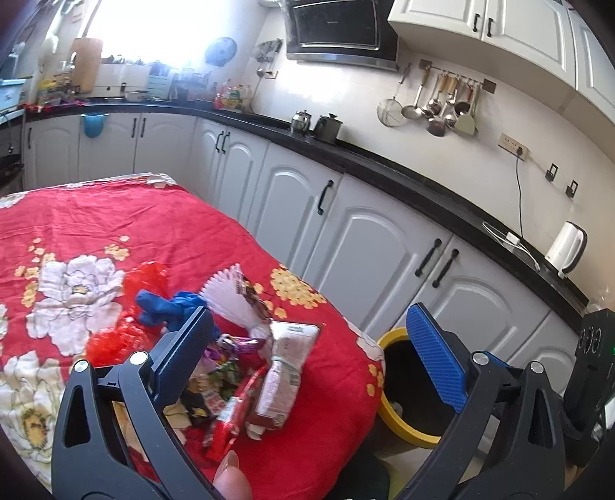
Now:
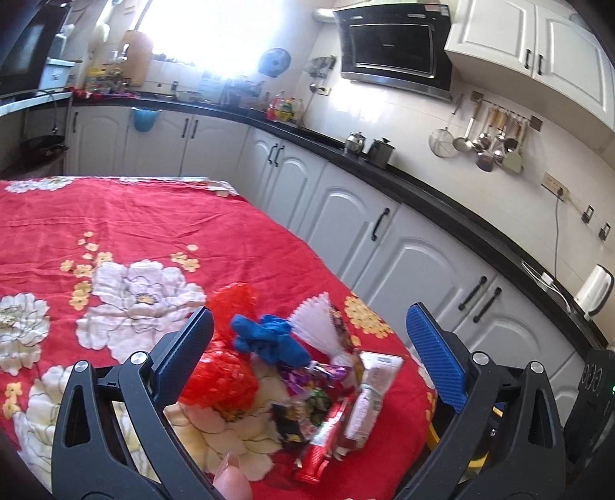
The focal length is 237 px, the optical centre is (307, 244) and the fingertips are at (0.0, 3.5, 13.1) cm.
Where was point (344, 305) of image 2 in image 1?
[270, 277]
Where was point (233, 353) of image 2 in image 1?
[140, 327]
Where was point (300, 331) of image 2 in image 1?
[214, 305]
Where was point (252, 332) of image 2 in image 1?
[155, 305]
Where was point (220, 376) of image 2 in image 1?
[122, 347]
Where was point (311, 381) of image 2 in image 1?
[223, 355]
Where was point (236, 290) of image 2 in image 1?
[146, 269]
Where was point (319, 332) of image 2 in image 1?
[233, 305]
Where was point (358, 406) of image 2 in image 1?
[268, 380]
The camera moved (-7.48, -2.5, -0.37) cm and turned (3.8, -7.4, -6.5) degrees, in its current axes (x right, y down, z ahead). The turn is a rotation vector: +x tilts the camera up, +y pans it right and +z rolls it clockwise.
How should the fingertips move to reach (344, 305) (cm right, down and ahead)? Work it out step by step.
Match in image 1: (270, 277)
Lens distortion: small
With the camera's turn undone = (270, 277) rotated by (-3.8, 7.4, 6.5) degrees = (296, 290)
Disparity in x = 296 - 344 = -48 px
Pixels from centre = 296 - 307 = -11 px
Depth = (focal length · move right - pixels from centre · move ahead) / disparity = (237 · (-7.48) - (-11) · (-0.37)) / (-48) = (-1772.76 - 4.07) / (-48) = -1776.83 / (-48) = 37.0 cm
Right of the camera ≈ 6.0 cm
Down from the camera ≈ 9.7 cm
From the fingertips = (right, down, depth) - fingertips = (6.0, 9.7, 37.0) - (0.0, 3.5, 13.1) = (6.0, 6.2, 23.9) cm
Is that point where the fingertips would close? no
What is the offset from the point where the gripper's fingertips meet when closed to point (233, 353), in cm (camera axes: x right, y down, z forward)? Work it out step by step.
Match in image 1: (140, 327)
Lens distortion: too large to triangulate
Estimated depth ≈ 18.8 cm
Right of the camera ≈ -6.5 cm
Down from the camera ≈ 9.7 cm
From the fingertips = (right, down, depth) - fingertips = (-6.5, 9.7, 18.8) - (0.0, 3.5, 13.1) = (-6.5, 6.2, 5.7) cm
Is that point where the fingertips would close? no
